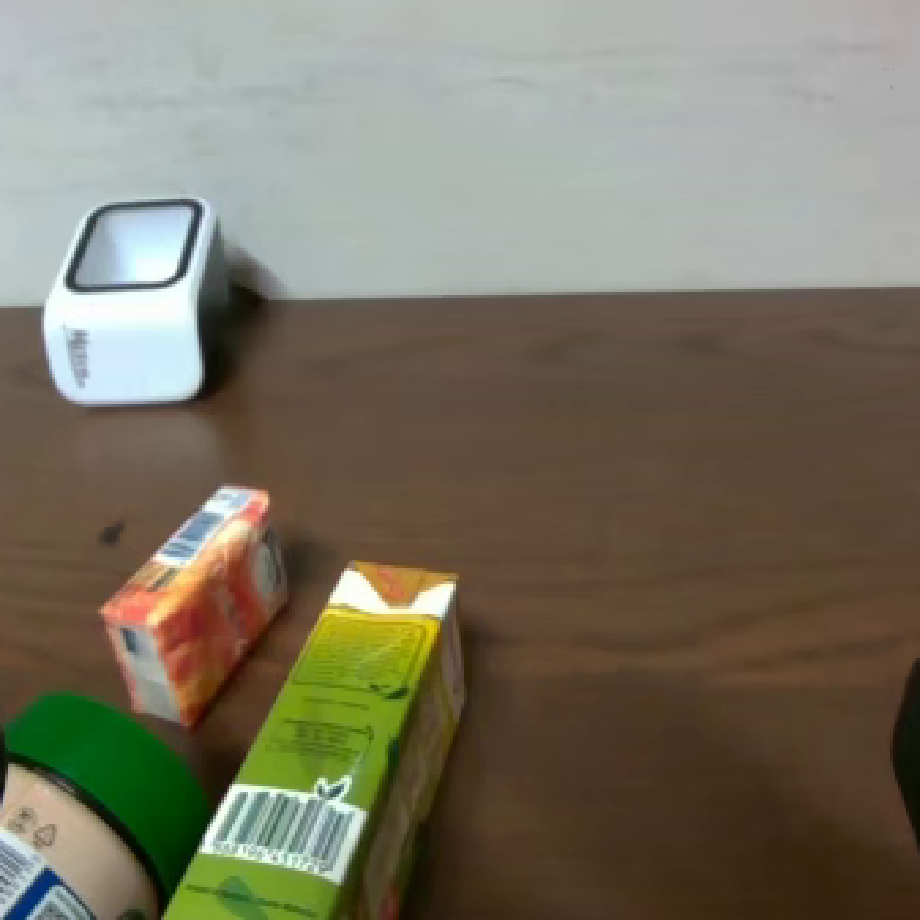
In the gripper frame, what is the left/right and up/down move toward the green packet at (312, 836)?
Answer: Left: 2.8 centimeters, down: 9.9 centimeters
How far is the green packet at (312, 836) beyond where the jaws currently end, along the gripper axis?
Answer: 7.3 centimeters
